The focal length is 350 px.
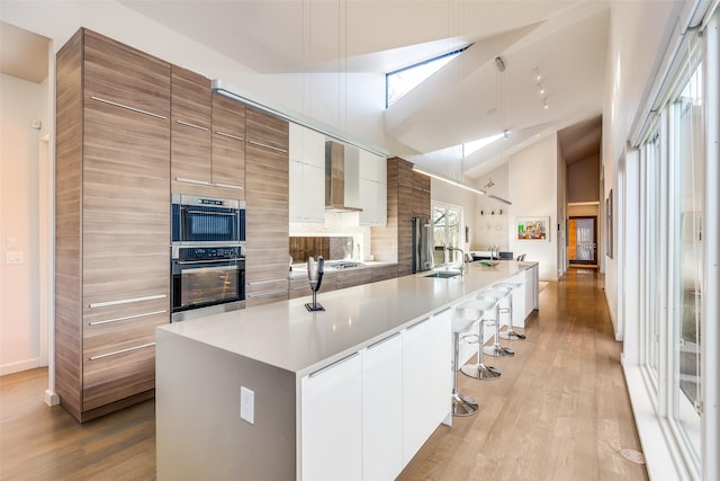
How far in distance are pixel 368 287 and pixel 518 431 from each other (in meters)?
1.47

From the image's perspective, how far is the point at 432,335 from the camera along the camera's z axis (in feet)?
6.91

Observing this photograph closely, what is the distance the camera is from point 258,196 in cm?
358

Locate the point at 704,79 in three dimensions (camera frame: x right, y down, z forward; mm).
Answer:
(1277, -596, 1282)

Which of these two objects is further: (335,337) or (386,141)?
(386,141)

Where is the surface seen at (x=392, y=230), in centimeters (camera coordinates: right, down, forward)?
(55, -17, 591)

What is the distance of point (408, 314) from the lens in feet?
6.25

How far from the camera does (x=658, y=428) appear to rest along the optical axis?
2.20m

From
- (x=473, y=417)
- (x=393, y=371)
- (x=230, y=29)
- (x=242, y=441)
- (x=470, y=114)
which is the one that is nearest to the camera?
(x=242, y=441)

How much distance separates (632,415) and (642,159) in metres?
2.17

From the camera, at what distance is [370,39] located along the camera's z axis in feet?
11.3

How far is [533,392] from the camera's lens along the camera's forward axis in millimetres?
2896

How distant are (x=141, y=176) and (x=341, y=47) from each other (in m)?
2.32

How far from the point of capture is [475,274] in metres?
4.02

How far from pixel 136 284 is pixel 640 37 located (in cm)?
390

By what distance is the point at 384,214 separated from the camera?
5.86 metres

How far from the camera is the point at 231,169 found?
3293mm

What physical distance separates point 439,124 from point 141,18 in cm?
484

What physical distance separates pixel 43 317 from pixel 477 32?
5.29 metres

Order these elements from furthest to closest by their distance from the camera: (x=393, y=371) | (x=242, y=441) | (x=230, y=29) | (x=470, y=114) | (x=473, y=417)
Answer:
1. (x=470, y=114)
2. (x=230, y=29)
3. (x=473, y=417)
4. (x=393, y=371)
5. (x=242, y=441)

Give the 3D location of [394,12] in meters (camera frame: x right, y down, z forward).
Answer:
(0.30, -2.00, 3.04)

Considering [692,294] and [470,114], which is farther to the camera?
[470,114]

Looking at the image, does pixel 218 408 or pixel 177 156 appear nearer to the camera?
pixel 218 408
